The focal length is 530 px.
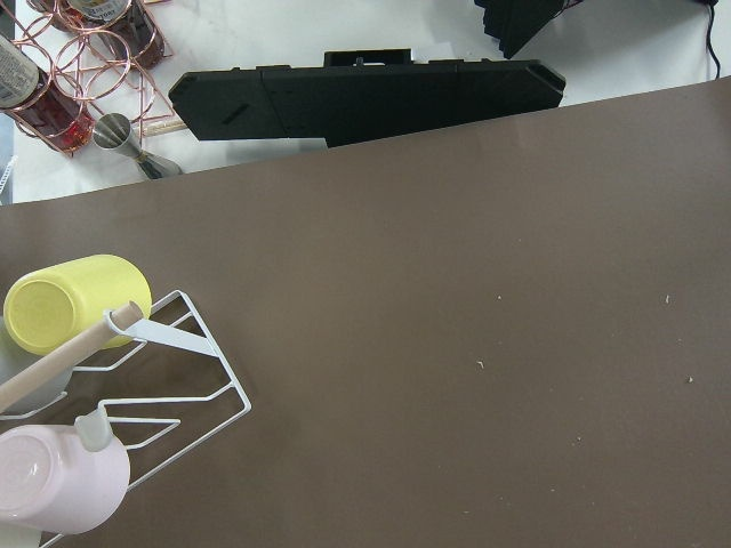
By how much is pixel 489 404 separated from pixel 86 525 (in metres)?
0.322

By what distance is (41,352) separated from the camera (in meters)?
0.346

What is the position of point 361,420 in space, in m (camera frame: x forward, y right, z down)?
(0.469, -0.004, 0.127)

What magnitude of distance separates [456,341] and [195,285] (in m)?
0.252

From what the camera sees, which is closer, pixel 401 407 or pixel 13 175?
pixel 401 407

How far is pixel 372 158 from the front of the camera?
527 mm

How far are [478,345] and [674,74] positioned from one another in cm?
43.9

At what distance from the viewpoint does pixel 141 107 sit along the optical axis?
2.210 ft

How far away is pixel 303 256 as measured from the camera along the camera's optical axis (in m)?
0.509

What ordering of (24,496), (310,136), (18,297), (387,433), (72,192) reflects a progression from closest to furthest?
(24,496) → (18,297) → (387,433) → (310,136) → (72,192)

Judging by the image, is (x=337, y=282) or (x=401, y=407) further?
(x=337, y=282)

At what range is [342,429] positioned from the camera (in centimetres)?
46.9

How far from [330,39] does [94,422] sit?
21.49 inches

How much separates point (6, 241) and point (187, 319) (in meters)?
0.215

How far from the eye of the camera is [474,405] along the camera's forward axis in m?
0.465

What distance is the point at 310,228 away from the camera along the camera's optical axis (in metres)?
0.515

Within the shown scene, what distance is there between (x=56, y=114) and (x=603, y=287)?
0.612 metres

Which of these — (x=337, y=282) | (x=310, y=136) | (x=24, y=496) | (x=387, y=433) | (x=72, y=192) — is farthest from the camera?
(x=72, y=192)

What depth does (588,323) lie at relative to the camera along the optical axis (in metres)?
0.473

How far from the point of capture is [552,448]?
0.452 metres

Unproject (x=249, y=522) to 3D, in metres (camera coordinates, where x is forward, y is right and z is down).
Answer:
(0.456, -0.100, 0.211)

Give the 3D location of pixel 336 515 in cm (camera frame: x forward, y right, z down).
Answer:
(45.2, -2.5, 20.3)

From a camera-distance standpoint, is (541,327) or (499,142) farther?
(499,142)
